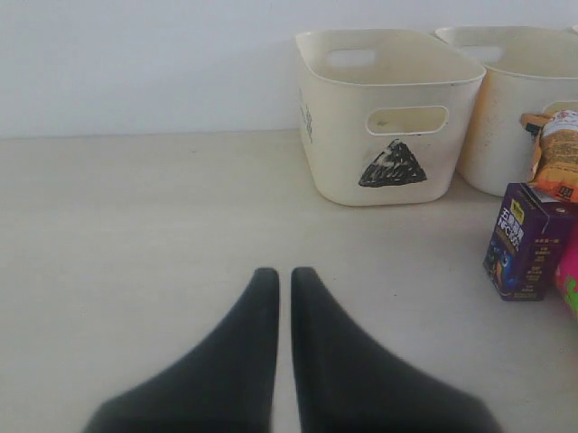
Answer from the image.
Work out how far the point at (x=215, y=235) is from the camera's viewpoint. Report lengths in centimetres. about 46.1 cm
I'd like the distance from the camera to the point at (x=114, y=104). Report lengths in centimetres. about 65.6 cm
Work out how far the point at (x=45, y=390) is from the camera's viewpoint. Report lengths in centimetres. about 31.1 cm
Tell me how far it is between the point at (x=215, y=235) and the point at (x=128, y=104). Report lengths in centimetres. about 30.8 cm
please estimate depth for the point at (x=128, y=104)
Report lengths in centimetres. about 65.8 cm
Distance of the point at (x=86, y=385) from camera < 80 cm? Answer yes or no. yes
